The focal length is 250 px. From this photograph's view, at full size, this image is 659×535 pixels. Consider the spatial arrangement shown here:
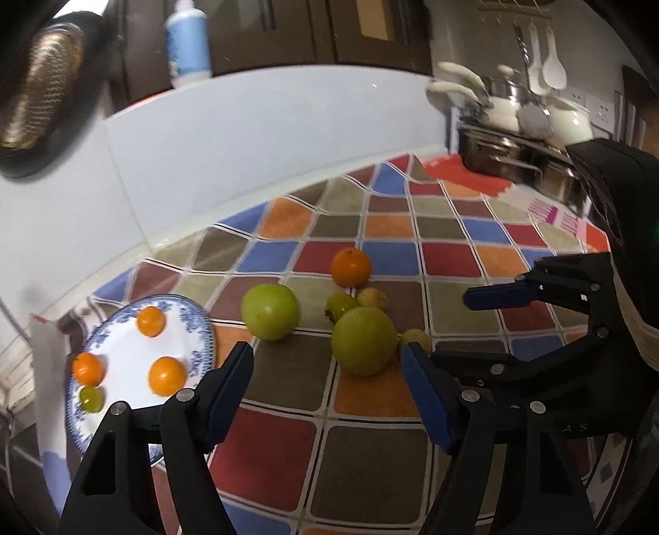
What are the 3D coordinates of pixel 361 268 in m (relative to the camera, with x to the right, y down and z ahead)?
(0.034, -0.010, 0.246)

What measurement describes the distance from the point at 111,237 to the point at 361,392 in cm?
36.2

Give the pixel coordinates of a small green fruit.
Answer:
(91, 398)

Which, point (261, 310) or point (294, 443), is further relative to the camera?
point (261, 310)

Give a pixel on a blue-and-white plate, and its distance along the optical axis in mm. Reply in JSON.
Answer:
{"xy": [123, 362], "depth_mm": 201}

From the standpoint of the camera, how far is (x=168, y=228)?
12.05 inches

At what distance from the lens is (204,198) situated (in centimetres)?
32.1

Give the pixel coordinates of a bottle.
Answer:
[187,41]

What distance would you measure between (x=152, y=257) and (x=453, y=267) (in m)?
0.384

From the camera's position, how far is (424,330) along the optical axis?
8.19 inches

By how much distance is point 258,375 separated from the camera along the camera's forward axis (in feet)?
0.630

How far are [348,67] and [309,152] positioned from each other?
0.597 feet

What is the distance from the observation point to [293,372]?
0.192 meters

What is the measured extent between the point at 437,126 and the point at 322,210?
0.434 metres

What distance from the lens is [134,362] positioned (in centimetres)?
20.1

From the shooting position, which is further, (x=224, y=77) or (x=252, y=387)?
(x=224, y=77)

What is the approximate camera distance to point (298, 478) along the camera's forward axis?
0.126 meters

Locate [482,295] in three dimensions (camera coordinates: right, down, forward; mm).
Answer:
(114, 12, 161)

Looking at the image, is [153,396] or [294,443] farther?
[153,396]

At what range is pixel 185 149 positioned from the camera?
26.7cm
